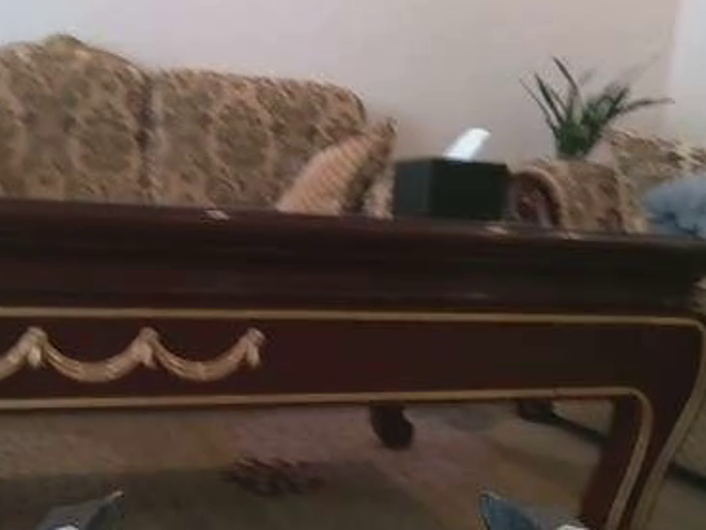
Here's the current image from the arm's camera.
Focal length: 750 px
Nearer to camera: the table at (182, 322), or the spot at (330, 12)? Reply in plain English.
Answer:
That would be the table at (182, 322).
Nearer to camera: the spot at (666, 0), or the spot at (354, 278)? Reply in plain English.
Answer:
That would be the spot at (354, 278).
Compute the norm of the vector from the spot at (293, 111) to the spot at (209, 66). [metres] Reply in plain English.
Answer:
Approximately 0.45 m.
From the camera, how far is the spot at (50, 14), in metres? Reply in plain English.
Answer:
About 2.61 m from the camera.
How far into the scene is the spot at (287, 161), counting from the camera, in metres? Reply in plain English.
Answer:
Depth: 2.60 m.
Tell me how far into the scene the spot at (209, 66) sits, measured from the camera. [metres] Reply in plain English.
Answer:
Looks like 2.84 m.
